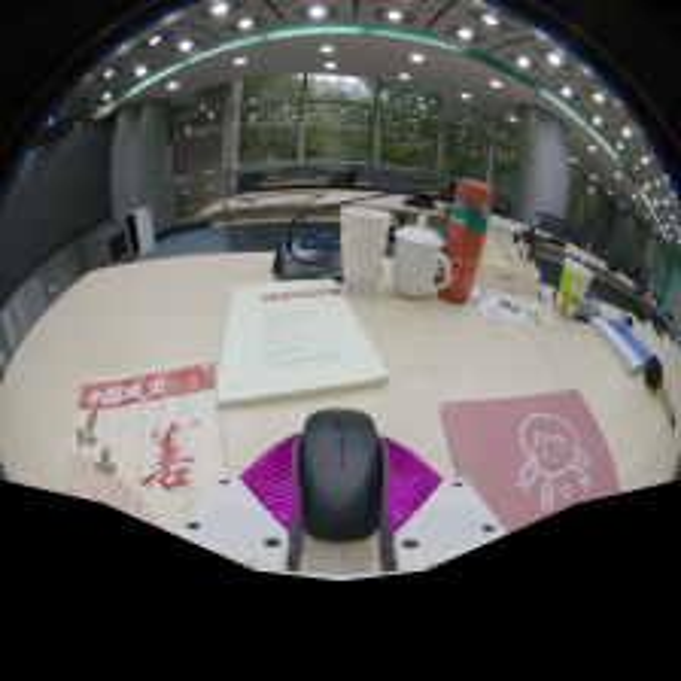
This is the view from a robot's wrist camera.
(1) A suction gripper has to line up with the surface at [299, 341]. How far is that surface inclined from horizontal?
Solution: around 0 deg
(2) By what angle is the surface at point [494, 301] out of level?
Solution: around 0 deg
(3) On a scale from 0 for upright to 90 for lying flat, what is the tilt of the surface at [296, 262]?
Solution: around 66 deg
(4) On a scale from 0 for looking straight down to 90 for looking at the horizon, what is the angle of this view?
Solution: around 53 deg
